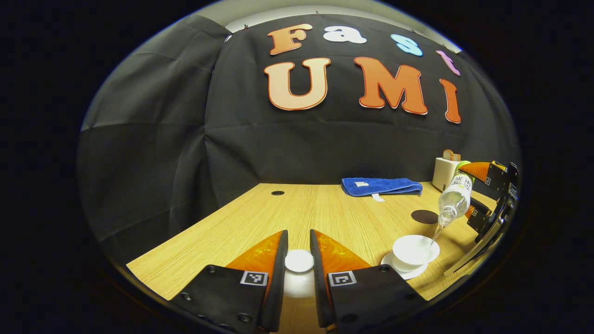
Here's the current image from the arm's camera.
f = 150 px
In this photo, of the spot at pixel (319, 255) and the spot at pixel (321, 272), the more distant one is the spot at pixel (319, 255).
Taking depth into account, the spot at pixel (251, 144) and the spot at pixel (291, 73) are 0.44 metres apart.
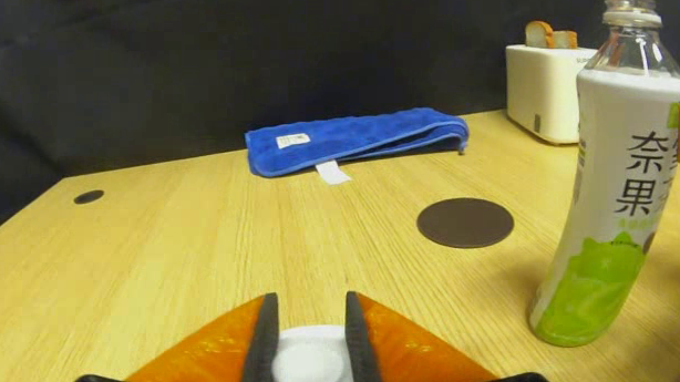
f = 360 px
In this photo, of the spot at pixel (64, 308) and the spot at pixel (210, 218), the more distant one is the spot at pixel (210, 218).
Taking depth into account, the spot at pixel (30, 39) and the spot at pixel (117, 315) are 0.59 metres apart.
